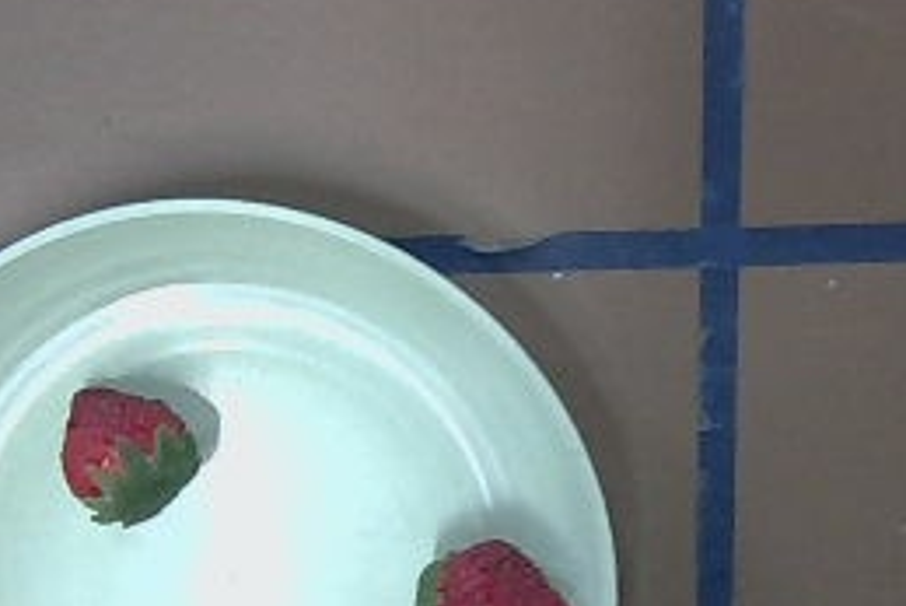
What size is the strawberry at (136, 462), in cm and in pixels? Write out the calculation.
Physical size ≈ 3.1 cm
Endpoints: (65, 444), (190, 476)
Apparent size = √((190 - 65)² + (476 - 444)²) = 129 px
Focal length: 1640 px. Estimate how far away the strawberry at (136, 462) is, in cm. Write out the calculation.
Depth = focal length · physical size / apparent size = 1640 · 3.1 / 129 = 39.4 cm
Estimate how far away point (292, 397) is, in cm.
41.1
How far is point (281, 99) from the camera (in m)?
0.401
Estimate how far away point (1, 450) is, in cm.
41.3
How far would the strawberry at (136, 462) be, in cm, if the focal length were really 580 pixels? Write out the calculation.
Depth = focal length · physical size / apparent size = 580 · 3.1 / 129 = 13.9 cm
